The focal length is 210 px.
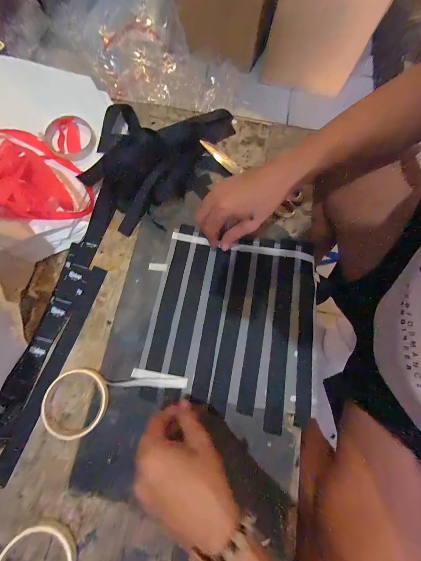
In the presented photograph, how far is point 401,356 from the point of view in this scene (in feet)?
0.804

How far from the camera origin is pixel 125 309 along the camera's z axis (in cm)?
35.1

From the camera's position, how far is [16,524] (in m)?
0.265

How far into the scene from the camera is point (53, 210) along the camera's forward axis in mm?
352

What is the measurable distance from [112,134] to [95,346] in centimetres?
39.0

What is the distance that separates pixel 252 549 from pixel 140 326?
0.271 m

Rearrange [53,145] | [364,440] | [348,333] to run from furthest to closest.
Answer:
1. [348,333]
2. [53,145]
3. [364,440]

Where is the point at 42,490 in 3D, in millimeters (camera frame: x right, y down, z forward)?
(-221, 276, 279)

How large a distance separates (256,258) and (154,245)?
18.1 centimetres

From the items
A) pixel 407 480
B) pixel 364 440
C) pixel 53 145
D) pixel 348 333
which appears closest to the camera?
pixel 407 480

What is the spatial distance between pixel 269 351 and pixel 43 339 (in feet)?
1.162

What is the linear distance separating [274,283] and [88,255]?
1.070 feet

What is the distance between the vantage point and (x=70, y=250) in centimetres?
36.6

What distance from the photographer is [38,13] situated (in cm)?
86.1

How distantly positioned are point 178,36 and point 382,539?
146.4 centimetres

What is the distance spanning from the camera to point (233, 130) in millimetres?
425

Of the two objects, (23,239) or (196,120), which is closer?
(23,239)

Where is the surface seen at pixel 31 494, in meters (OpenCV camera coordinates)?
(-0.234, 0.279, 0.277)

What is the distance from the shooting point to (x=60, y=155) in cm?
37.8

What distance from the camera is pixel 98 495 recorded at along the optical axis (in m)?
0.282

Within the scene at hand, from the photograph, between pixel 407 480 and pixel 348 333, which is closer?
pixel 407 480

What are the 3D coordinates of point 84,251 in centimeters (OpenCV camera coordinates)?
(-21.8, -5.0, 36.6)

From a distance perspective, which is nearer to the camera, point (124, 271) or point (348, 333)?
point (124, 271)
